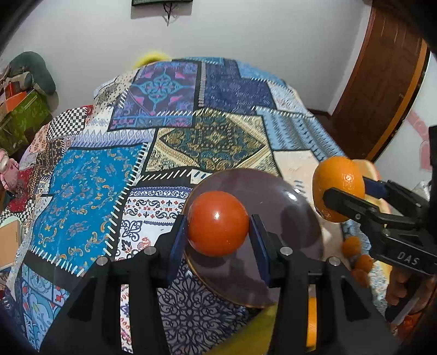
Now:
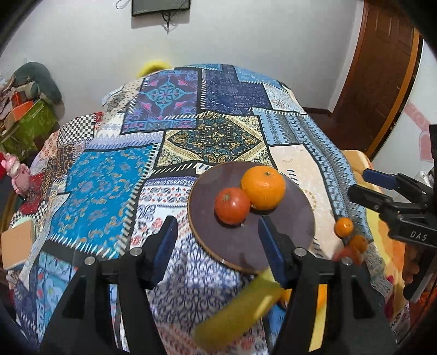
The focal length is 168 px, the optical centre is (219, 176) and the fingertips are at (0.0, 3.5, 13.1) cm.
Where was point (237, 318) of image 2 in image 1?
out of view
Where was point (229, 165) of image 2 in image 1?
[229, 173]
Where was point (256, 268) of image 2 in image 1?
[258, 298]
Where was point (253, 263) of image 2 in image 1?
[254, 292]
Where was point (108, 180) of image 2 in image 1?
[90, 186]
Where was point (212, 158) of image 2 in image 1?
[210, 164]
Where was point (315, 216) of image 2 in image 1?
[323, 233]
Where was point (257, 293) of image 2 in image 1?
[262, 325]
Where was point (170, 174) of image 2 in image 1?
[160, 182]
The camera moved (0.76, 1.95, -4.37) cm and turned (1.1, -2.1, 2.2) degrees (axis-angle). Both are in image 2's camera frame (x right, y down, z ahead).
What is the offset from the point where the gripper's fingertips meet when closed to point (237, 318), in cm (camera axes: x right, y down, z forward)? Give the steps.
Match in image 1: out of view, so can't triangulate
Depth by eye ≈ 11.4 cm
Right of the camera ≈ 1.7 cm
Down from the camera ≈ 13.2 cm
From the fingertips = (right, down, depth) − fingertips = (1.7, 13.2, 11.4) − (0.0, 3.5, 13.1) = (1.7, 9.7, -1.7) cm
Is that point where the fingertips would close? no
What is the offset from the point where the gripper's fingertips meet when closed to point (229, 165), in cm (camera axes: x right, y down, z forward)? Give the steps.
Match in image 1: (229, 173)
Lens distortion: small
Without the rotation = (229, 173) rotated by (-1.1, 2.1, -2.2) degrees = (235, 176)
Shift in y = 176 − 165 = 11 px
Pixels from centre = 176 − 176 = 0 px
Depth = (focal length × move down − pixels from centre × move ahead) / shift = (168 × 1.95 − 0 × (-4.37)) / 11 = (327.6 − 0) / 11 = 327.6 / 11 = 29.8 cm
Right of the camera = (x − centre x) × depth / focal length = (229 − 219) × 29.8 / 168 = 1.8 cm
Down from the camera = (y − centre y) × depth / focal length = (165 − 176) × 29.8 / 168 = -2.0 cm
From the fingertips = (right, down, depth) − fingertips = (1.8, -2.0, 29.8) − (0.0, 3.5, 13.1) = (1.8, -5.5, 16.7) cm
Is that point where the fingertips would close? no
